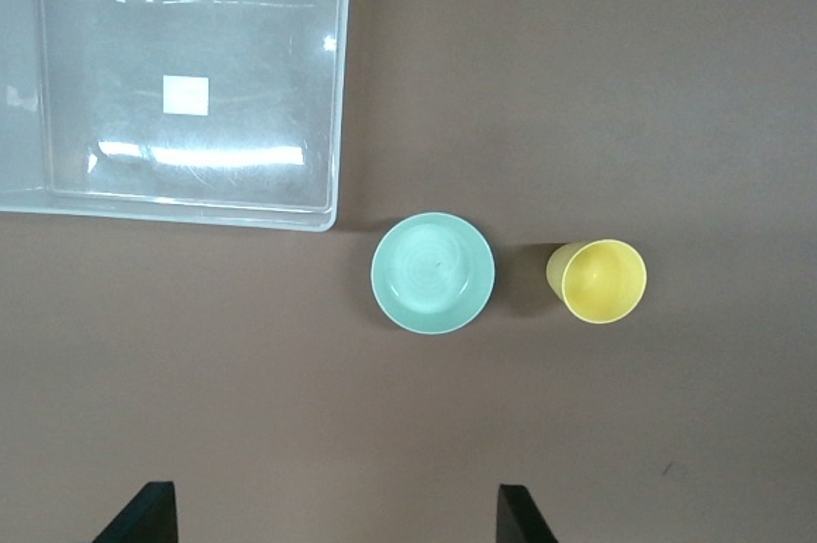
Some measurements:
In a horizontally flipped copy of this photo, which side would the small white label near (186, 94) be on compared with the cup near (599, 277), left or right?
right
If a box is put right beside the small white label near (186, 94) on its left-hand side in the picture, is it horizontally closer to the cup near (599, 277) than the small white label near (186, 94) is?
no
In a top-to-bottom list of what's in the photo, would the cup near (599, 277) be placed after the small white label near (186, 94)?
yes
